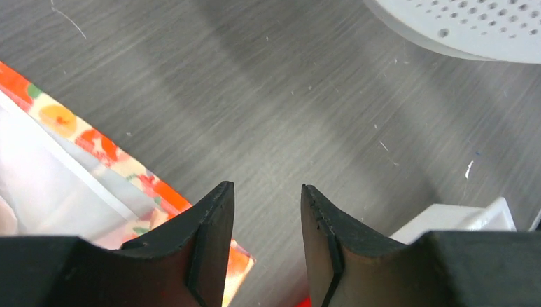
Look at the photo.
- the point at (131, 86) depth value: 24.2 cm.
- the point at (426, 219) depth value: 33.3 cm.
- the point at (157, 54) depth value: 25.2 cm.
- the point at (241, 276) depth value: 24.3 cm.
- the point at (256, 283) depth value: 27.3 cm.
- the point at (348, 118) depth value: 32.5 cm.
